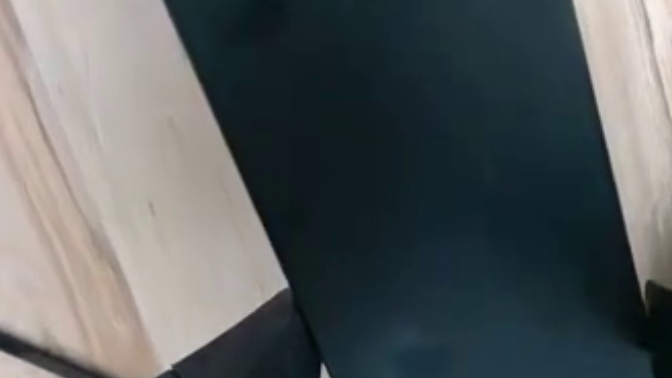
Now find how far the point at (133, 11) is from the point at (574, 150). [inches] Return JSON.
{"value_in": 3.4}
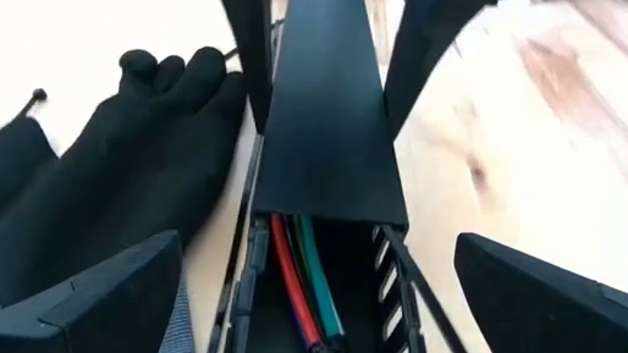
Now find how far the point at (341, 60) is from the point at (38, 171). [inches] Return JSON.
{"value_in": 5.8}
